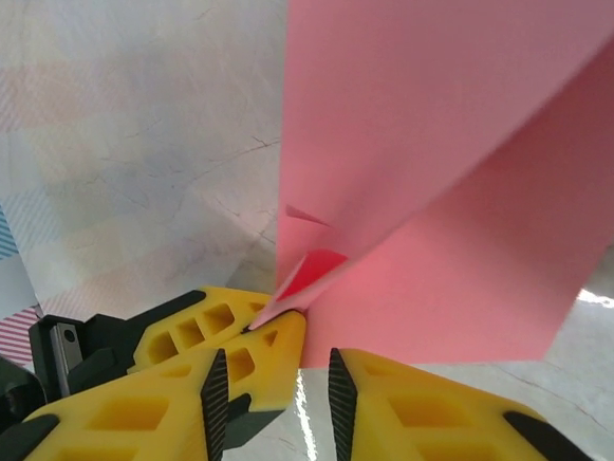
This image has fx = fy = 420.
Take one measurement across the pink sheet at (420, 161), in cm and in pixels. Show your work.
True size ≈ 9.2 cm
Edge pixels: (282, 161), (606, 161)
Size in pixels = 606 - 282 = 324 px
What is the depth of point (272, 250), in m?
0.173
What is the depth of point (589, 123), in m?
0.085
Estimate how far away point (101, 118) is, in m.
0.245
